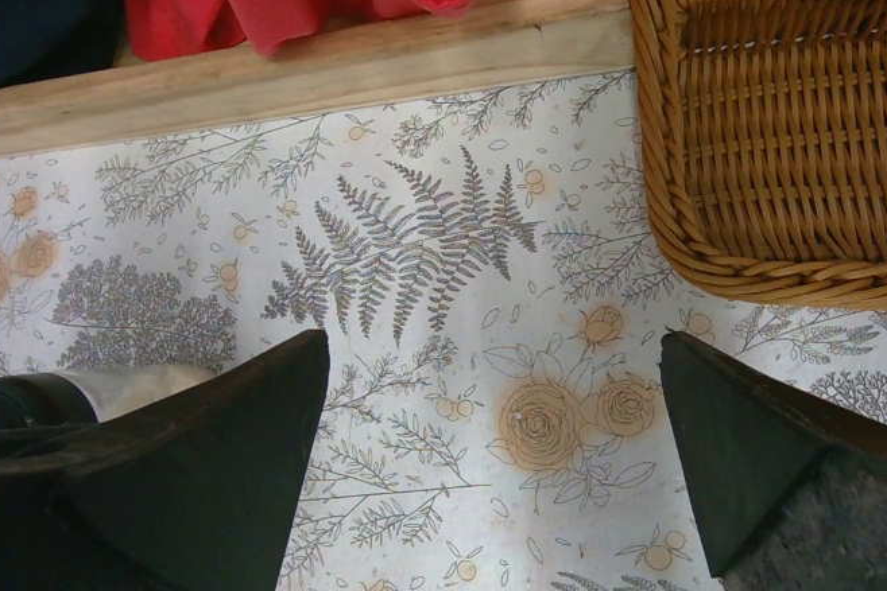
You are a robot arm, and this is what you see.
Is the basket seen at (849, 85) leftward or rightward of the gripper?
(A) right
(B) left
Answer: (A) right
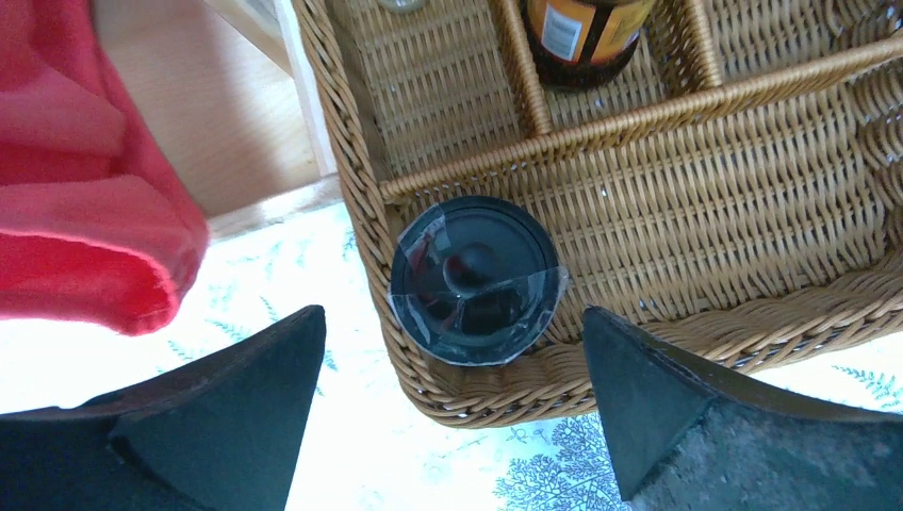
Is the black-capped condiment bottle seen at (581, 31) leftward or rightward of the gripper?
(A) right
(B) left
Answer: (A) right
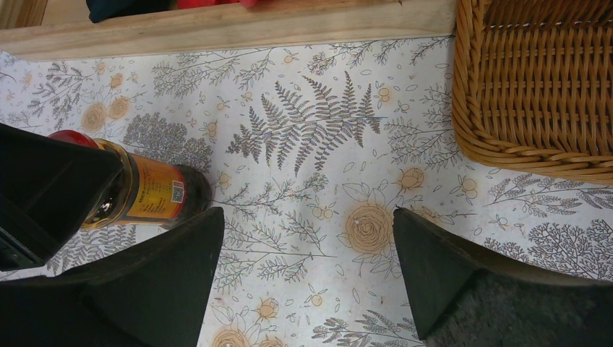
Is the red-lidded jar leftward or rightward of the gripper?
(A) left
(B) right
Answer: (A) left
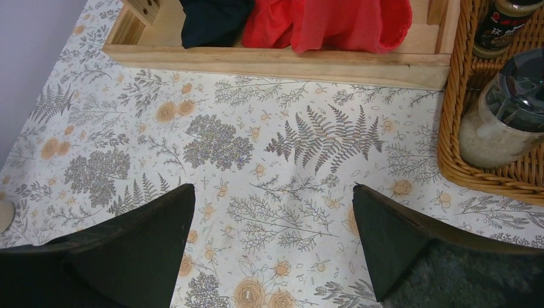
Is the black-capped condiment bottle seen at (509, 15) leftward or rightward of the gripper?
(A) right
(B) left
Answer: (A) right
